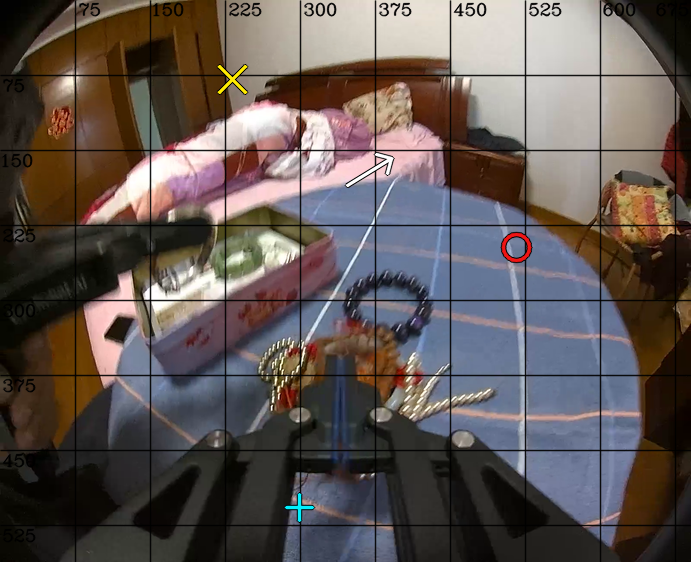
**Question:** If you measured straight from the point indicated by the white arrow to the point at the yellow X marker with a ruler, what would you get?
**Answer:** 104.2 in

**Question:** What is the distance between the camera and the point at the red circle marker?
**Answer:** 10.9 in

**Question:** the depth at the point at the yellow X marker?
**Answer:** 85.9 in

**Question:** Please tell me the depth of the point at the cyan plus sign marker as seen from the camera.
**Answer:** 4.7 in

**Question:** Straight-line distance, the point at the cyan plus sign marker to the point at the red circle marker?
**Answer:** 13.7 in

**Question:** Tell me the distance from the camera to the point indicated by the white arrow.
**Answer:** 44.2 in

